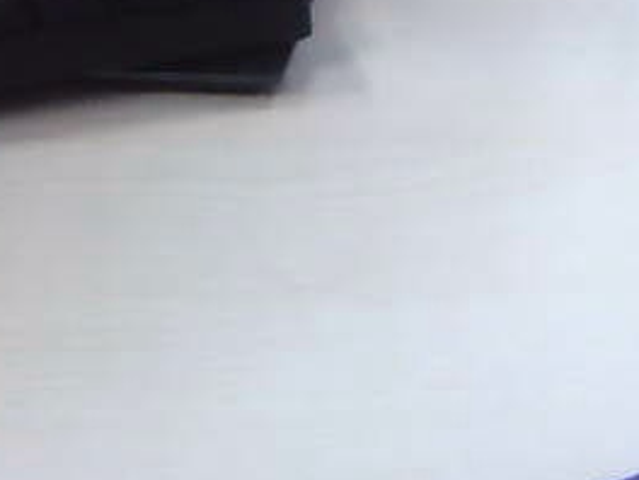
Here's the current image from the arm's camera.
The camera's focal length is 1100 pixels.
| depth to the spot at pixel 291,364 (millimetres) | 301 |
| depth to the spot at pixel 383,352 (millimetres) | 303 |
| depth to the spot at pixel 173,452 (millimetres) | 278 |
